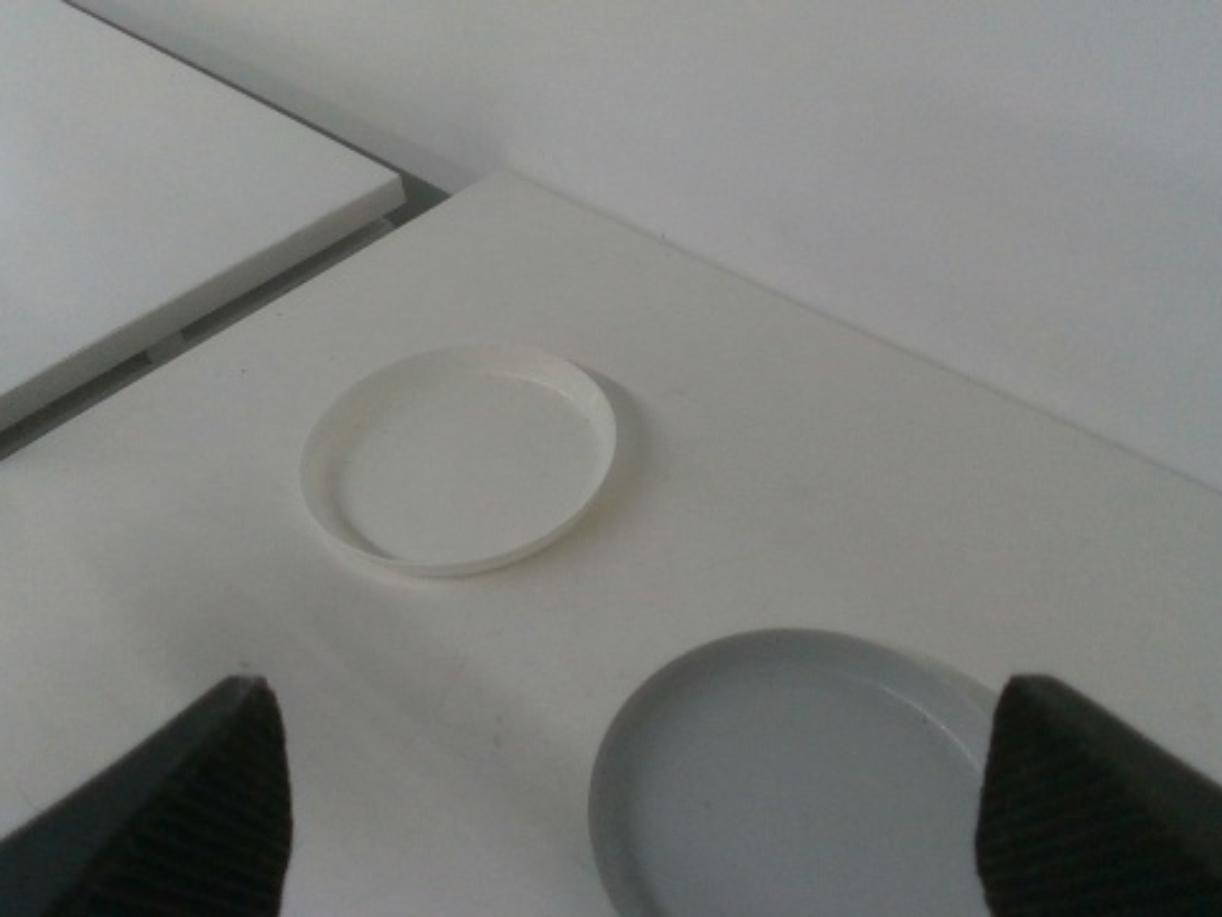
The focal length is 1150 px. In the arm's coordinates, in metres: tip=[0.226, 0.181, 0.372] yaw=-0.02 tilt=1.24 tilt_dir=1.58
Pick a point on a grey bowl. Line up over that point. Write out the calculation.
Grey bowl: pixel (805, 767)
Where the gripper would land: below the picture
Gap right in the picture ~ 0.064 m
Gap up in the picture ~ 0.241 m
Picture right, in the arm's axes = (cos(yaw), sin(yaw)) = (cos(-0.02), sin(-0.02)) = (1.000, -0.020)
Picture up, in the arm's axes = (-sin(yaw), cos(yaw)) = (0.020, 1.000)
Move = gap right * picture right + gap up * picture up = 0.064 * (1.000, -0.020) + 0.241 * (0.020, 1.000) = (0.069, 0.240) m
New position = tip + move = (0.226, 0.181) + (0.069, 0.240) = (0.295, 0.421) m
Length of the move = sqrt(0.069**2 + 0.240**2) = 0.250 m
Lined up already (within 0.02 m)? 0.250 >= 0.02, so no
